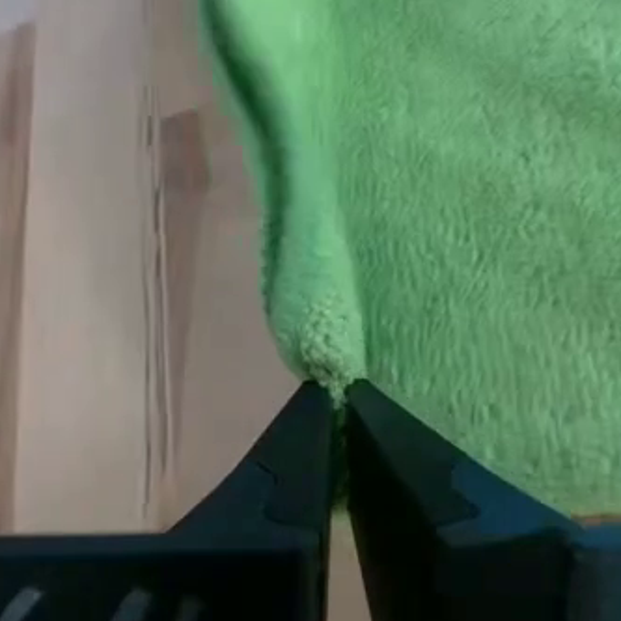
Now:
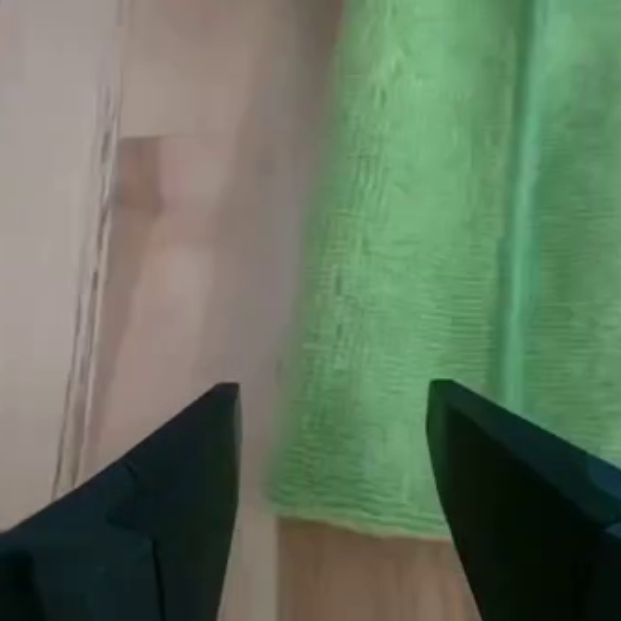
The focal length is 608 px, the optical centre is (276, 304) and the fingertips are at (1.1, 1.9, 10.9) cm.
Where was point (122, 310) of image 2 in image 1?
[185, 286]
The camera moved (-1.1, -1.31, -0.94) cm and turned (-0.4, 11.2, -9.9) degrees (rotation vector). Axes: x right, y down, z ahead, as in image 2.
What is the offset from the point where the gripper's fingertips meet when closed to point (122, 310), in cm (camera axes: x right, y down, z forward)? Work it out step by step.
Match in image 1: (185, 286)
Lens distortion: small
With the camera's turn undone = (185, 286) rotated by (0.4, -11.2, 9.9) degrees = (64, 254)
Disparity in x = 64 - 122 = -58 px
Pixels from centre = 64 - 276 = -212 px
Depth = (focal length · move right - pixels from centre · move ahead) / disparity = (608 · (-1.1) - (-212) · (-0.94)) / (-58) = (-668.8 - 199.28) / (-58) = -868.08 / (-58) = 15.0 cm
Right of the camera = (x - centre x) · depth / focal length = (122 - 276) · 15.0 / 608 = -3.8 cm
Down from the camera = (y - centre y) · depth / focal length = (310 - 304) · 15.0 / 608 = 0.1 cm
Offset = (right, down, depth) - fingertips = (-3.8, 0.1, 15.0) - (1.1, 1.9, 10.9) = (-4.9, -1.8, 4.1) cm
Between the fingers? no
